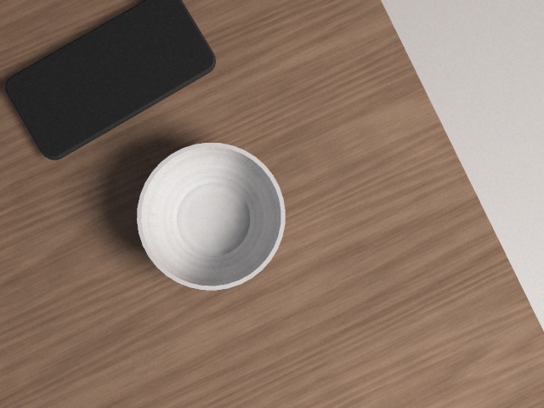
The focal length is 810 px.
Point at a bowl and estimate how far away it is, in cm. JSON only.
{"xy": [211, 216], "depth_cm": 60.4}
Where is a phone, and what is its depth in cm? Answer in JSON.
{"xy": [110, 76], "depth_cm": 60.7}
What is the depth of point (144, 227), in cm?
57.0
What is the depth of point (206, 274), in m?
0.586
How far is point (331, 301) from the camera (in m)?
0.606
